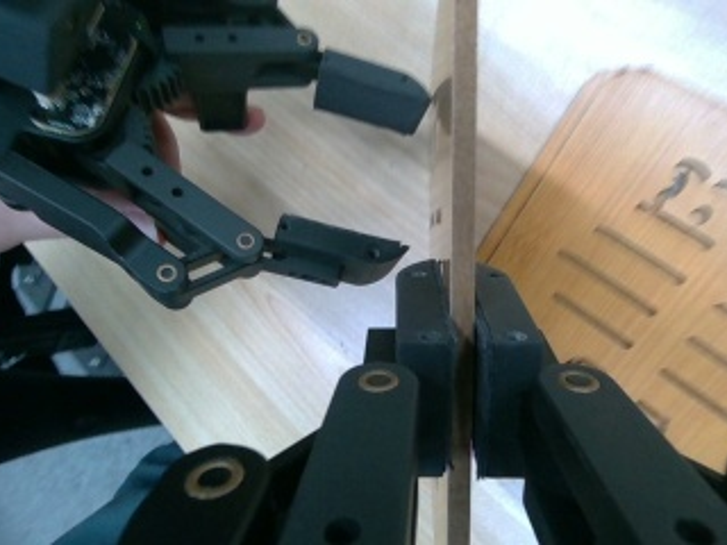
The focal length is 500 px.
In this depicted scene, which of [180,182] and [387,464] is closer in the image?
[387,464]

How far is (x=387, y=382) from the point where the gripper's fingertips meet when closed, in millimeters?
42

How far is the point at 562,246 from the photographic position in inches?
7.35

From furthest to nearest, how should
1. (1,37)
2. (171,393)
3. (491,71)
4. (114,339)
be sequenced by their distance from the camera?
(114,339) → (171,393) → (491,71) → (1,37)

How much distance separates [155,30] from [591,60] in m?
0.157

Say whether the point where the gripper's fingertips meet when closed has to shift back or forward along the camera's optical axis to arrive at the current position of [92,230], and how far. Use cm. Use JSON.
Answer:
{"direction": "forward", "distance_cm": 2.5}

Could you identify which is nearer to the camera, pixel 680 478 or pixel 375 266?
pixel 680 478

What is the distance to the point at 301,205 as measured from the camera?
0.864 ft

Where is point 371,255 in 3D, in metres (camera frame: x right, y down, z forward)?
(0.003, -0.005, 0.152)

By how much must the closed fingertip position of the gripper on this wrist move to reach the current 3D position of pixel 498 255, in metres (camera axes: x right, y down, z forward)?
(0.037, -0.014, 0.090)

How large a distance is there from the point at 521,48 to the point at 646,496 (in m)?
0.193

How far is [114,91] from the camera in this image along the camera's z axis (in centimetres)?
14.6

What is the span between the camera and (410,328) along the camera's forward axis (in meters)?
0.081

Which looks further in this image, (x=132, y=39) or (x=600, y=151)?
(x=600, y=151)

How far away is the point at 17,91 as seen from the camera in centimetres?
13.9

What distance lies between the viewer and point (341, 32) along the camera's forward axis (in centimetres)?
24.5

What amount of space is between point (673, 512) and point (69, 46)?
0.161m

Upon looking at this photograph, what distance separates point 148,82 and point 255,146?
120 millimetres

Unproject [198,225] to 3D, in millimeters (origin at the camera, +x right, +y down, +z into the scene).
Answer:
(-46, -13, 144)

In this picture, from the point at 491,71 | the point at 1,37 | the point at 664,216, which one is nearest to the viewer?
the point at 1,37

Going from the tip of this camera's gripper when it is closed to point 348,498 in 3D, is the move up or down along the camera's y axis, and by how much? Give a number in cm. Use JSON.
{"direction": "down", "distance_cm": 1.7}

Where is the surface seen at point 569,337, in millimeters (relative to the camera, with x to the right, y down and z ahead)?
(81, 25, 187)

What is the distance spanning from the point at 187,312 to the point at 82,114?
19.2 centimetres

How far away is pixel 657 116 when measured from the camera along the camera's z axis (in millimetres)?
166

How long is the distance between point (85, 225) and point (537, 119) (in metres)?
0.164

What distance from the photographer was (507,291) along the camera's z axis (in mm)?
91

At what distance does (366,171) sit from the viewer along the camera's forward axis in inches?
9.46
